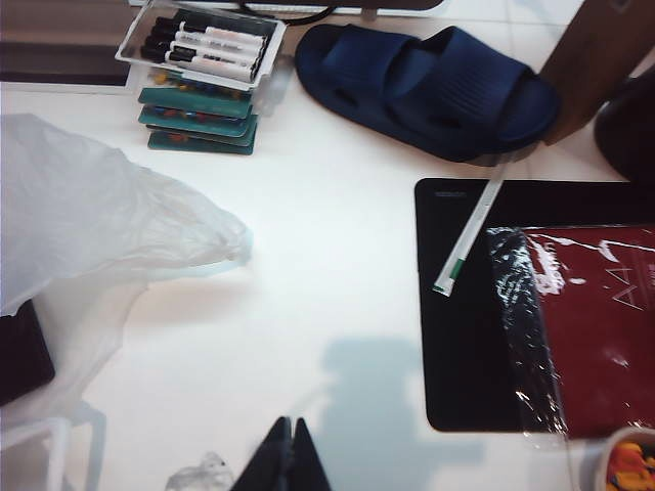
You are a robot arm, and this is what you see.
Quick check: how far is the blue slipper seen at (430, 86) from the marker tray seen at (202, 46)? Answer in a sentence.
The distance from the blue slipper seen at (430, 86) to the marker tray seen at (202, 46) is 27.0 cm.
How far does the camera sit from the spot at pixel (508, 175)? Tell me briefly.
The depth of the spot at pixel (508, 175) is 57.2 cm.
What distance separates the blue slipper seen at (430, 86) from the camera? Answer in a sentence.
Looking through the camera, the blue slipper seen at (430, 86) is about 50.3 cm away.
